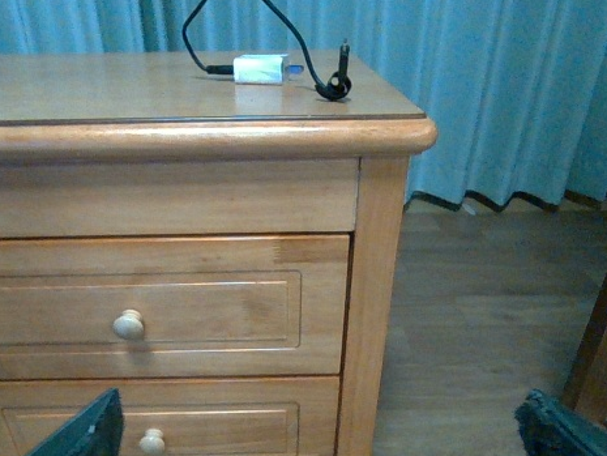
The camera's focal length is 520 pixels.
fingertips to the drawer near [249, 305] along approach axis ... 32 centimeters
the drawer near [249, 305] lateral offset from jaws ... left 3 centimeters
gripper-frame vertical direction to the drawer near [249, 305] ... down
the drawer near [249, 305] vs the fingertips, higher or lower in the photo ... higher
